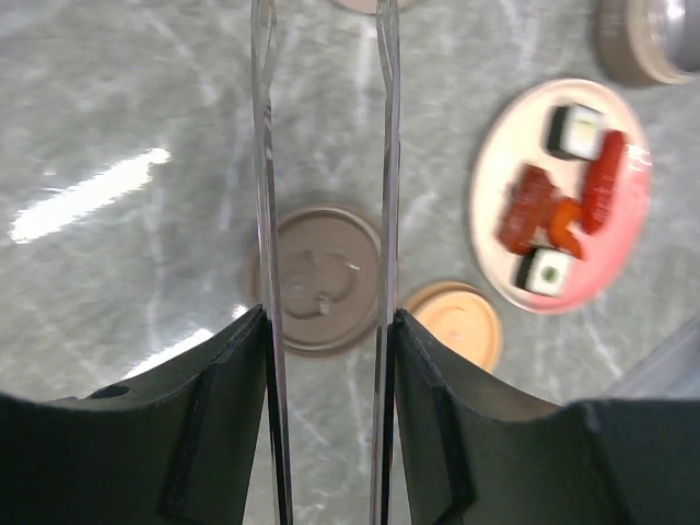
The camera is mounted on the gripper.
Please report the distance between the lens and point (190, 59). 10.5 inches
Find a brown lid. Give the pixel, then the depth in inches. (323, 279), 12.8 inches
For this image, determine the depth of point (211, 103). 10.9 inches
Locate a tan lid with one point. (459, 323)
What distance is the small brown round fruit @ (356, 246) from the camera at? I can't see the small brown round fruit here.
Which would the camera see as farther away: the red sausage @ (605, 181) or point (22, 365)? the red sausage @ (605, 181)
